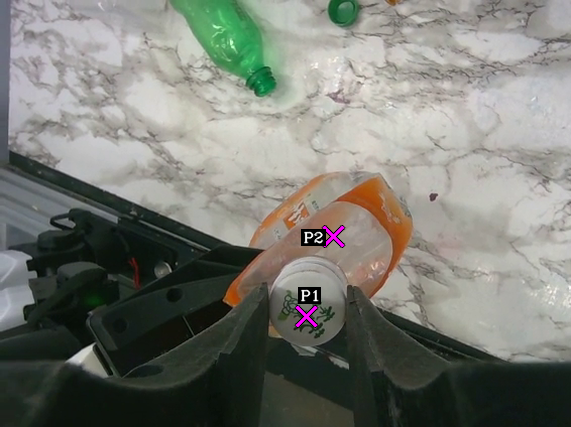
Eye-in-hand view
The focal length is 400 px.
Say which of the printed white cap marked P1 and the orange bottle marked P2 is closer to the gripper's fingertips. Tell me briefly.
The printed white cap is nearer.
